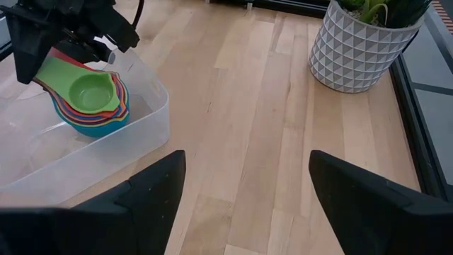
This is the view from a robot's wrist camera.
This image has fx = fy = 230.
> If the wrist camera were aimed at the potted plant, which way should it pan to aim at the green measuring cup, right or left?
Left.
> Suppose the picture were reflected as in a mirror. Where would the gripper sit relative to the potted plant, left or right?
Right.
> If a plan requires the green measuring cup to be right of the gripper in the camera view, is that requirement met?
No.
